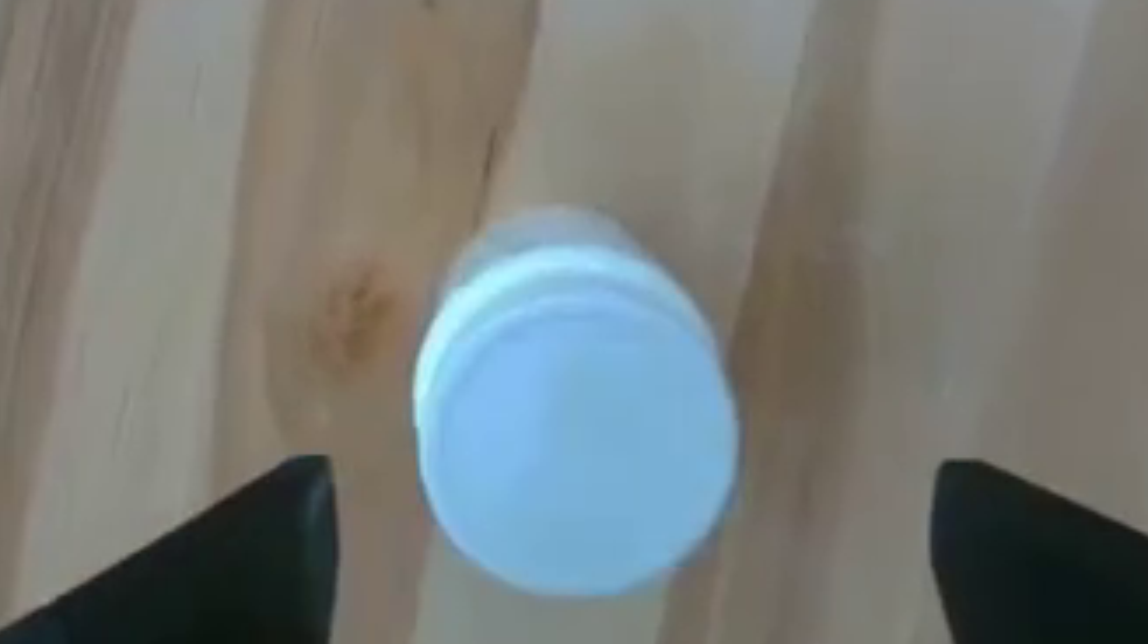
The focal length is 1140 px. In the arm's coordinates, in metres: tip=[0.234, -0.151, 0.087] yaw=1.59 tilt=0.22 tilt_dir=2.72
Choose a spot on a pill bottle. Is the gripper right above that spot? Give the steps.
Pill bottle: pixel (575, 400)
Going straight down, the gripper lands at: (626, 482)
Error right in the image: about -0.005 m
Error up in the image: about 0.009 m
Image right, in the arm's axes = (cos(yaw), sin(yaw)) = (cos(1.59), sin(1.59)) = (-0.019, 1.000)
Image up, in the arm's axes = (-sin(yaw), cos(yaw)) = (-1.000, -0.019)
Move = error right * image right + error up * image up = -0.005 * (-0.019, 1.000) + 0.009 * (-1.000, -0.019) = (-0.009, -0.005) m
Goal = tip + move = (0.234, -0.151) + (-0.009, -0.005) = (0.225, -0.156) m
Distance to move = sqrt((-0.009)^2 + (-0.005)^2) = 0.010 m
Lined up (within 0.02 m)? 0.010 < 0.02, so yes
